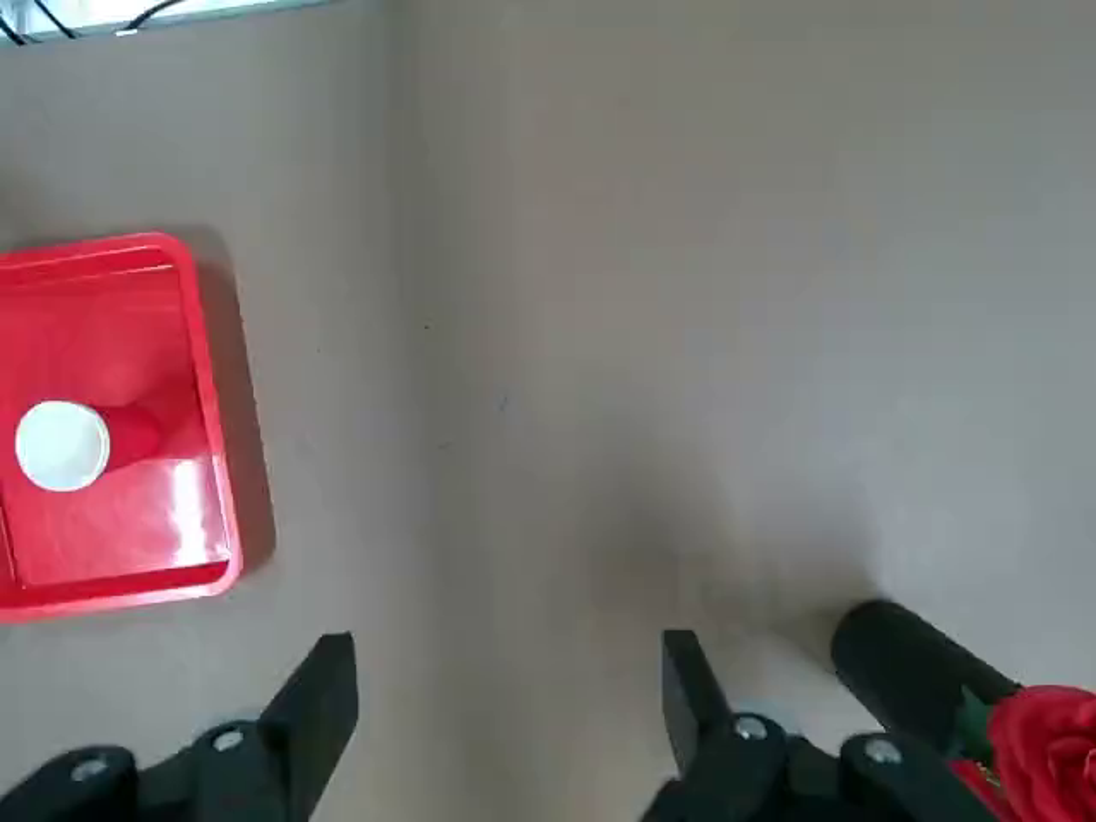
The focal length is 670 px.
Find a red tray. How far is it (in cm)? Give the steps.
Location: (100, 315)
Opposite edges: (74, 244), (123, 604)
Size in the image = sqrt((123 - 74)^2 + (604 - 244)^2) = 363 px
Physical size: about 32.7 cm
Distance from the camera = focal length * physical size / size in the image = 670 * 32.7 / 363 = 60.4 cm
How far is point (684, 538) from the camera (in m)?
0.619
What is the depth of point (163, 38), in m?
0.596
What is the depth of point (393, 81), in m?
0.595
